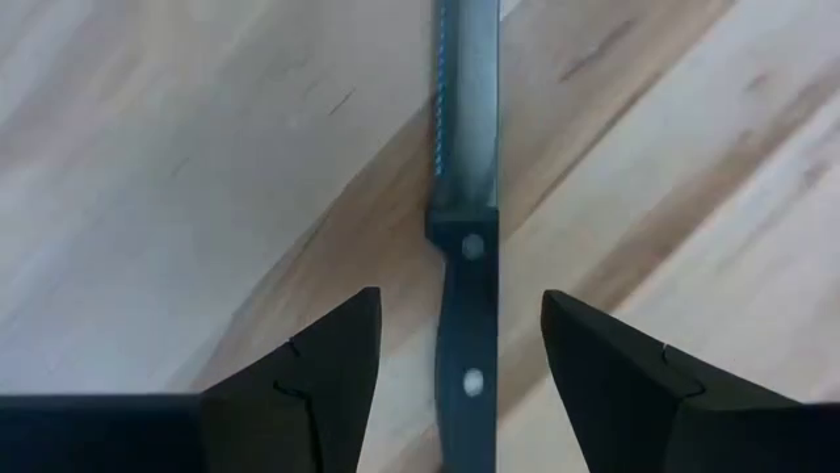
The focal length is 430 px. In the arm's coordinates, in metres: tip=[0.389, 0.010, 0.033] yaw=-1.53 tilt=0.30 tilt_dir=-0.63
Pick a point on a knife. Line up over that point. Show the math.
Knife: at (462, 216)
Where the gripper would land: (449, 301)
Offset right in the picture ≈ 0.003 m
Offset up in the picture ≈ 0.025 m
Picture right, in the arm's axes = (cos(yaw), sin(yaw)) = (cos(-1.53), sin(-1.53)) = (0.041, -0.999)
Picture up, in the arm's axes = (-sin(yaw), cos(yaw)) = (0.999, 0.041)
Move = offset right × picture right + offset up × picture up = 0.003 × (0.041, -0.999) + 0.025 × (0.999, 0.041) = (0.025, -0.002) m
Target = tip + move = (0.389, 0.010) + (0.025, -0.002) = (0.414, 0.008) m
Length of the move = √(0.025² + (-0.002)²) = 0.025 m
Lined up already (within 0.02 m)? 0.025 ≥ 0.02, so no
